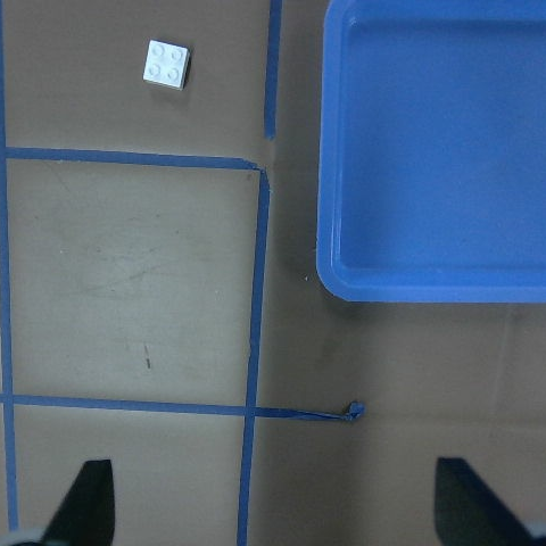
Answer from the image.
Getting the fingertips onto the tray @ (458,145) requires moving 7.3 inches right, 5.5 inches up and 12.6 inches forward.
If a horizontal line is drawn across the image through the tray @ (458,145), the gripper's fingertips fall below it.
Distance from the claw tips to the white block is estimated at 14.9 inches.
